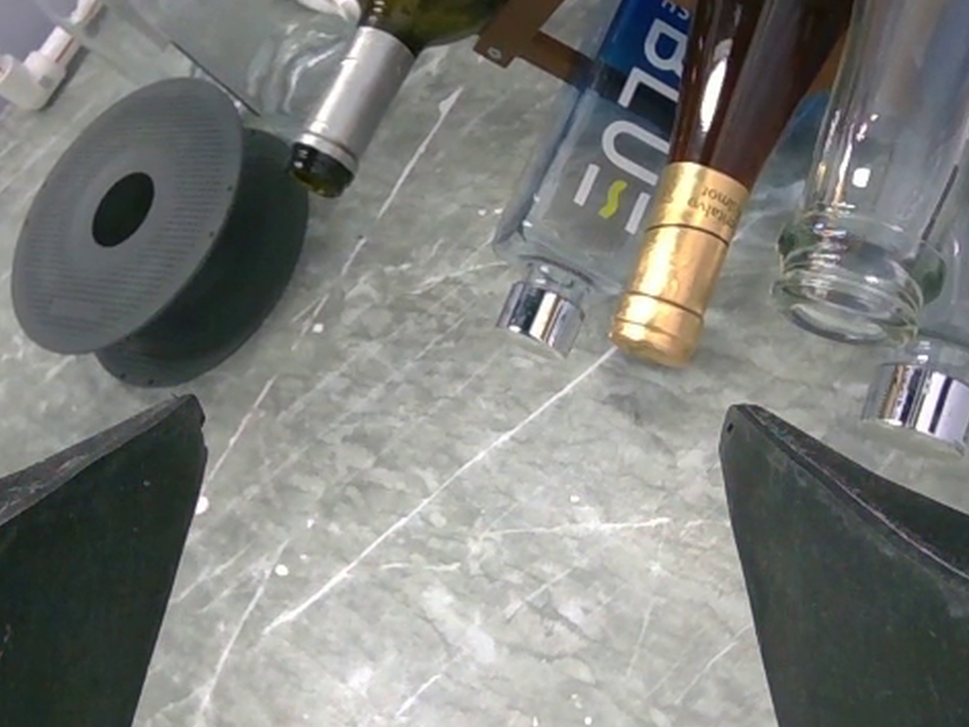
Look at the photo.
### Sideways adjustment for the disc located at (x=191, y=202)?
17.7 cm left, more or less.

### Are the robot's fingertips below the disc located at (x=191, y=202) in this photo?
Yes.

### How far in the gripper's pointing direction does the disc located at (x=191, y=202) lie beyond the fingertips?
31.4 cm.

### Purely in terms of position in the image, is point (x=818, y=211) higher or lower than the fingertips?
Point (x=818, y=211) is higher in the image.

